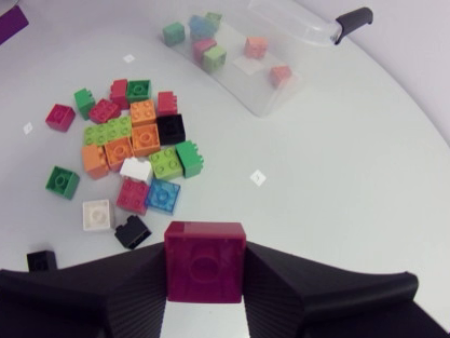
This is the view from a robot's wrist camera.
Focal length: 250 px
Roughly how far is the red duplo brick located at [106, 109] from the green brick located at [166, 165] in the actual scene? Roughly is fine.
Around 12 centimetres.
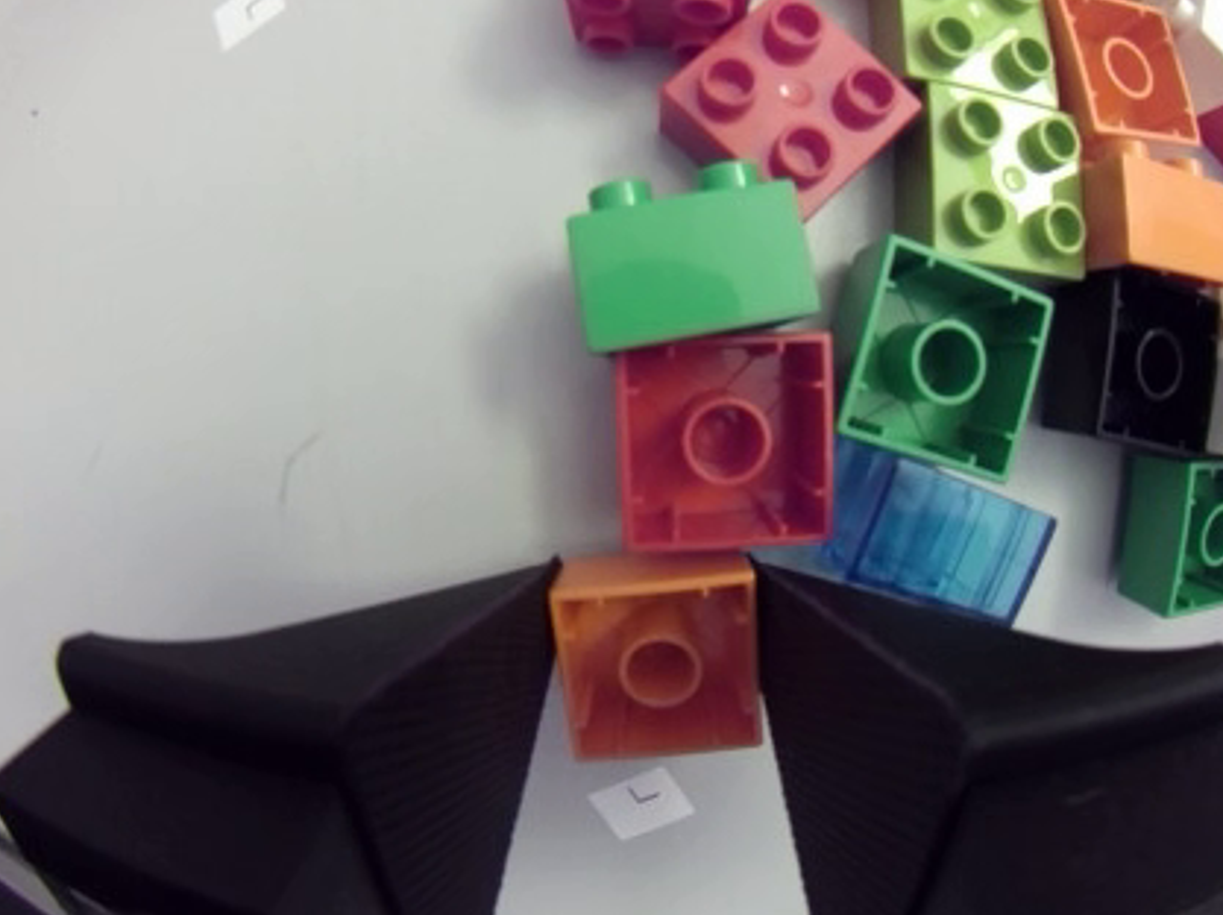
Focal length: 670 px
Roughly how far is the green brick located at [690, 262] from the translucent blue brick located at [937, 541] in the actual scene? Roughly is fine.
Around 5 centimetres.
